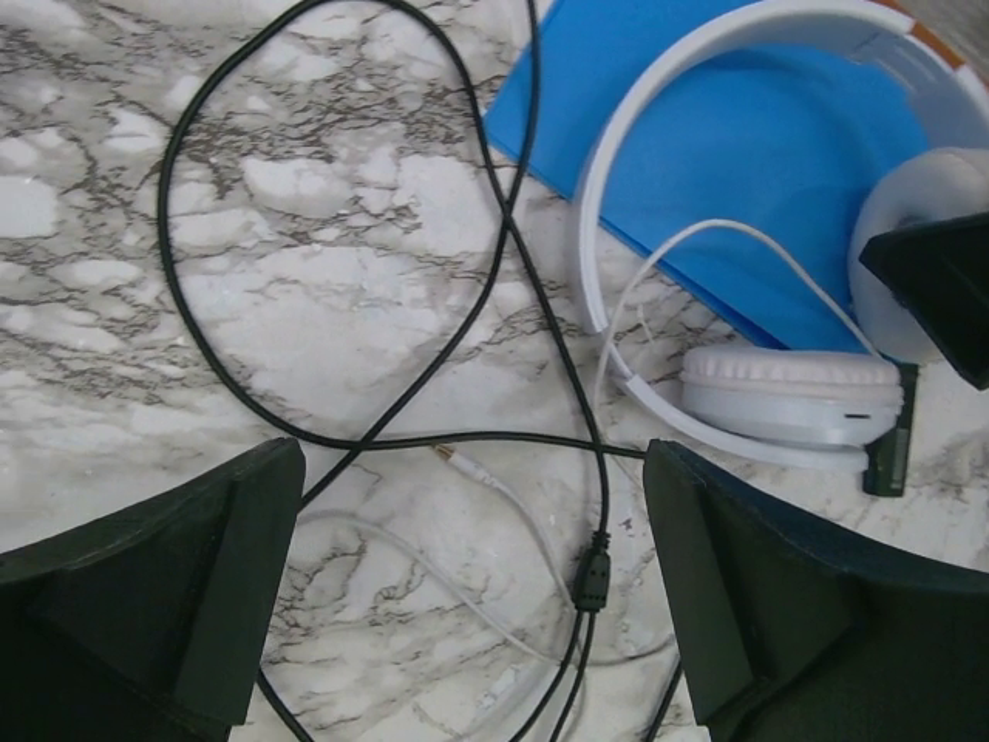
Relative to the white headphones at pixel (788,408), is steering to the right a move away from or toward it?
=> Toward.
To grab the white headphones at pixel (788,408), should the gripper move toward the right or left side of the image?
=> Right.
